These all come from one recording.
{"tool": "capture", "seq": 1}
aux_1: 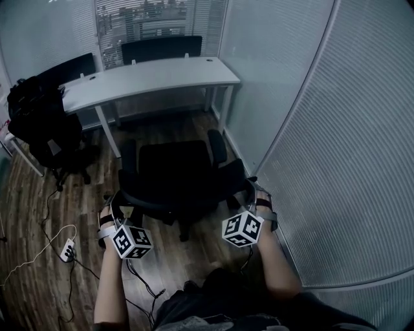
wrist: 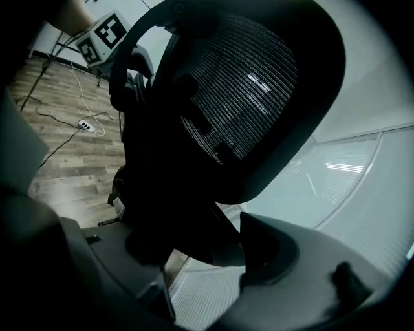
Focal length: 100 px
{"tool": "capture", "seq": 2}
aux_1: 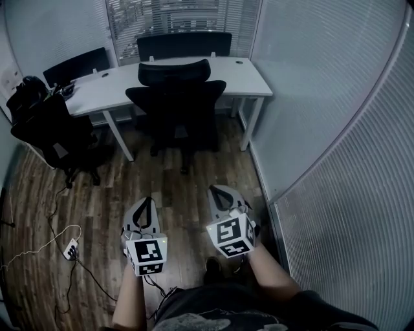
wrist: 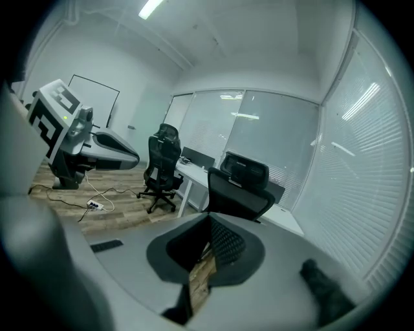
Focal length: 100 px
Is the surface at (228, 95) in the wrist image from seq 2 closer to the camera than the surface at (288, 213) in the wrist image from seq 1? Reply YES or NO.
NO
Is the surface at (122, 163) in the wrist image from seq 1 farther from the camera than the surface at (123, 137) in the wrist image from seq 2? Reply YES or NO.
NO
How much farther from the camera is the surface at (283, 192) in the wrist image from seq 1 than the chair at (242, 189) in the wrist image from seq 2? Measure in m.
0.370 meters
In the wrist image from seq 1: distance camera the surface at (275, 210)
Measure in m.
~0.825 meters
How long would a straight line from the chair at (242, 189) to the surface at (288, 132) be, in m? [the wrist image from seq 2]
~1.204 meters
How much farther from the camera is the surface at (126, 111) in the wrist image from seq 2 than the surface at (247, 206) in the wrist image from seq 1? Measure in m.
0.682 meters
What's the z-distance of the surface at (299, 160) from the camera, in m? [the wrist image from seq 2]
~1.032 meters
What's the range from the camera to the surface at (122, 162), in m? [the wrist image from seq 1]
~0.956 meters
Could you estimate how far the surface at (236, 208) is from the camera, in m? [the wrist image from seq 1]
~1.121 meters
